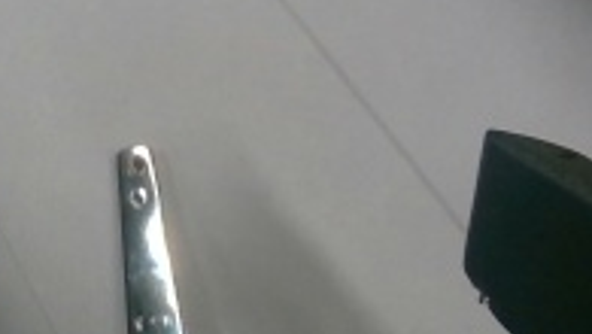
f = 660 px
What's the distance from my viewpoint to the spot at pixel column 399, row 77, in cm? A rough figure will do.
About 17 cm
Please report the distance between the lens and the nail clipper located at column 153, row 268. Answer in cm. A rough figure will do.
About 15 cm
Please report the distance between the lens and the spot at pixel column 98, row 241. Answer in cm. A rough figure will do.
About 15 cm
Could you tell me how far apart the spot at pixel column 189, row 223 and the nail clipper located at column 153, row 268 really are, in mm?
About 15 mm
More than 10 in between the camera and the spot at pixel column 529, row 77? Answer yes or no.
No
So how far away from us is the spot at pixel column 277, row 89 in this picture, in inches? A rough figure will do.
About 7 in
